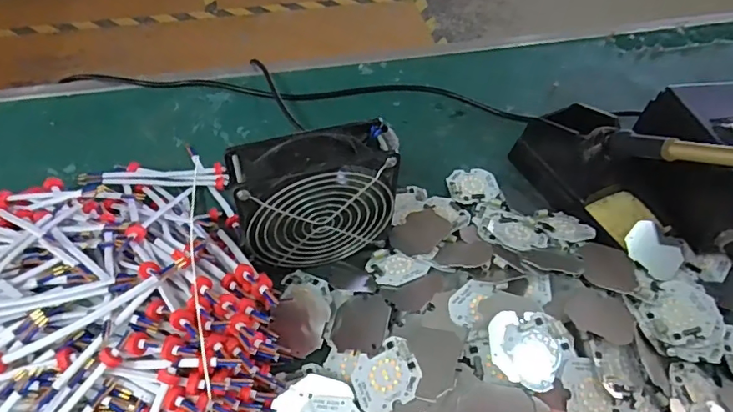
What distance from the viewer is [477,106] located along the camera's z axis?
1.875 ft

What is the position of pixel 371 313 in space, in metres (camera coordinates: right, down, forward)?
(0.004, 0.081, 0.389)

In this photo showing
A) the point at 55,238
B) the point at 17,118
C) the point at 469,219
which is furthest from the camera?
the point at 17,118

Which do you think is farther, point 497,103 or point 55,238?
point 497,103

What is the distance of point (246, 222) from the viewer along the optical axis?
0.36 m

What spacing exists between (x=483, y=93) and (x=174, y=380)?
1.444 ft

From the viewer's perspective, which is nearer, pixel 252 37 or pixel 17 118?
pixel 17 118

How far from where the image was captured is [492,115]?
1.840ft

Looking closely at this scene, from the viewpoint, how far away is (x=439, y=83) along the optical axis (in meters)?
0.59

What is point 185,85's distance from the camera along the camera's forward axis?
0.57 m

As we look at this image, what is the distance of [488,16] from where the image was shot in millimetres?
1974

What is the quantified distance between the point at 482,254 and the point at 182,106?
1.163 ft

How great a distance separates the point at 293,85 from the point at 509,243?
0.31m

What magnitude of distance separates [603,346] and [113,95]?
0.53m

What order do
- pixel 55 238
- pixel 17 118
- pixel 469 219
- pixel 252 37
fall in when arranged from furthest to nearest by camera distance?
1. pixel 252 37
2. pixel 17 118
3. pixel 469 219
4. pixel 55 238

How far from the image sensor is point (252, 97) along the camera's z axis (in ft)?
1.86

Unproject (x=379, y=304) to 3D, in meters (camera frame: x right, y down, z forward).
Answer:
(0.010, 0.075, 0.390)

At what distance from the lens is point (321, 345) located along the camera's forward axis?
1.266 ft

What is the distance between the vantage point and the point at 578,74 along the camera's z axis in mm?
612

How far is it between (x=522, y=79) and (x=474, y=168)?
0.16 meters

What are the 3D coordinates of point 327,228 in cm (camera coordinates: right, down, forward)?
(-3.0, 1.8, 40.0)

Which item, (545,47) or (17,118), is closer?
(17,118)

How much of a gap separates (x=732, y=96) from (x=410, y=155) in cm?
29.9
